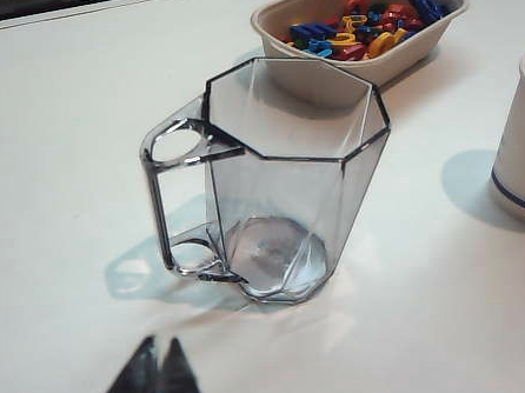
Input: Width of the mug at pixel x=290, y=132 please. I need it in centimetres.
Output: 9.6
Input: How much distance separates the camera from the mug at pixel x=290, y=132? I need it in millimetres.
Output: 272
